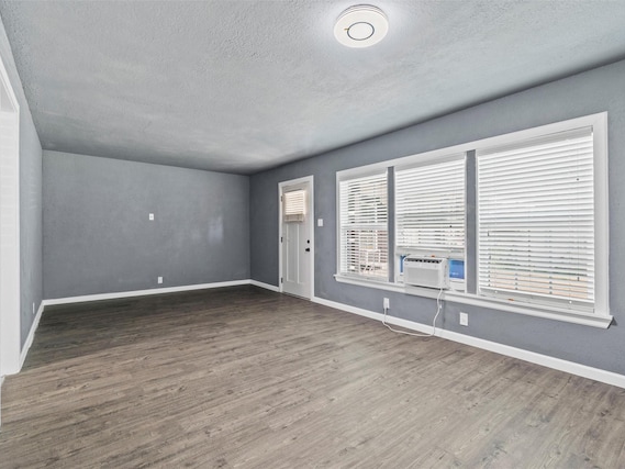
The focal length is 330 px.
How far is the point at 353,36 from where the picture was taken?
2152 mm

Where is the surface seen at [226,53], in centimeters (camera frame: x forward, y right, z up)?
(243, -62, 132)

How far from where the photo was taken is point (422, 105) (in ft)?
11.1

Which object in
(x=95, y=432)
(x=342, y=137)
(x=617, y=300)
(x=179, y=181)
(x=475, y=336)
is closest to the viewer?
(x=95, y=432)

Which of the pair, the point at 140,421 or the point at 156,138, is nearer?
the point at 140,421

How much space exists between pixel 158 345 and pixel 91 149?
3.58 metres

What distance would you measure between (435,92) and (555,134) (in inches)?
42.8

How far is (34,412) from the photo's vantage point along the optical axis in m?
2.25

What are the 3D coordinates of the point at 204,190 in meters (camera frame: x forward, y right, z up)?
(6.99, -2.24, 0.91)

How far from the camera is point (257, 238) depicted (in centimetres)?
734

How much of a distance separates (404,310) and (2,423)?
3.67m

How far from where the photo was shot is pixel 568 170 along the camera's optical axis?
9.08 ft

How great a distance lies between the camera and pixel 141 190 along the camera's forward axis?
20.4 feet

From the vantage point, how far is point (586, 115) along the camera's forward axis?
8.75 feet

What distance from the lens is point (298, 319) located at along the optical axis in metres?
4.56

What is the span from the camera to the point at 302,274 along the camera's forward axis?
19.5ft

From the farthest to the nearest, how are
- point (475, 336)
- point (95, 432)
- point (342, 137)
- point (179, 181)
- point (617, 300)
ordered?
point (179, 181) → point (342, 137) → point (475, 336) → point (617, 300) → point (95, 432)

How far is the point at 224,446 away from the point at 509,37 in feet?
10.2

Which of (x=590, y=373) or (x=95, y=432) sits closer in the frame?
(x=95, y=432)

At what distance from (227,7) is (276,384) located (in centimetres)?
260

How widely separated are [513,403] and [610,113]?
2.35m

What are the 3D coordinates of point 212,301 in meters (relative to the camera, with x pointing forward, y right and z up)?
(5.71, -1.70, -1.14)

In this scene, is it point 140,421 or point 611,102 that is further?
point 611,102
